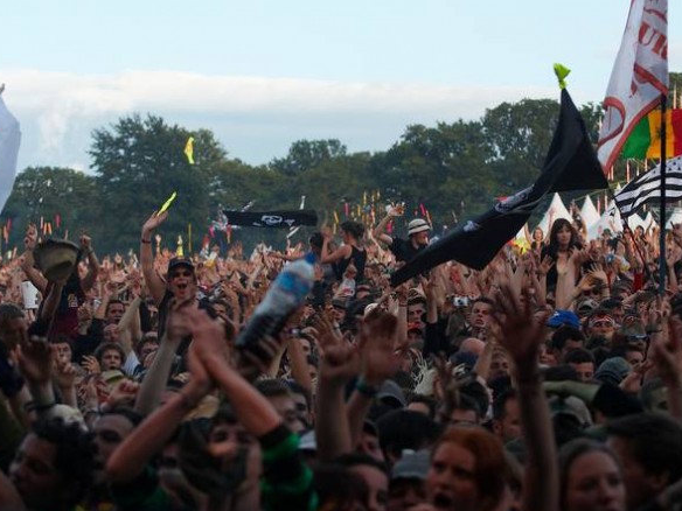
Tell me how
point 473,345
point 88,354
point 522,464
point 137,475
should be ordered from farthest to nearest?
point 88,354 > point 473,345 > point 522,464 > point 137,475

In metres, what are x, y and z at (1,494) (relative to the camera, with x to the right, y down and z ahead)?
(-1.09, 0.76, 5.91)

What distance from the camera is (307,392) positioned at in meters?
8.64

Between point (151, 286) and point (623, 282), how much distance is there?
17.7 feet

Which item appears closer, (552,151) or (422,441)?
(422,441)

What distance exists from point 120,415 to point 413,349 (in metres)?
5.79

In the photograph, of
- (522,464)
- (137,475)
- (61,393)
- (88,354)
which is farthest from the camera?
(88,354)

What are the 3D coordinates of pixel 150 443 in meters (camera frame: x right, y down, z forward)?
(-0.58, 0.57, 5.59)

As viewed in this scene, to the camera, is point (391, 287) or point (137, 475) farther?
point (391, 287)

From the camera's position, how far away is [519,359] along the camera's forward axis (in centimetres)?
555

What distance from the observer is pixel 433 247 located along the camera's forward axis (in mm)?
12633

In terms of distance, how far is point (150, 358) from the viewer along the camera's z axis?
1115 cm

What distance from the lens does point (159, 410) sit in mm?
5703

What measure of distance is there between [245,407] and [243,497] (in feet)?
1.40

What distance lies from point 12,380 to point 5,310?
2226mm

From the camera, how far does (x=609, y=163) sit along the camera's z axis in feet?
45.4

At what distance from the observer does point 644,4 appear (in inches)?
526

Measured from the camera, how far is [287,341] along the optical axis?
8922mm

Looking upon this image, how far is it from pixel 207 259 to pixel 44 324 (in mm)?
19866

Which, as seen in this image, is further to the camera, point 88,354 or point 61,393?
point 88,354

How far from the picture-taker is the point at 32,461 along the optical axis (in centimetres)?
604

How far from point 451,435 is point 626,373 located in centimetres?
378

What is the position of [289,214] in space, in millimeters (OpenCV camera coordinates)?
(-552, -440, 19593)
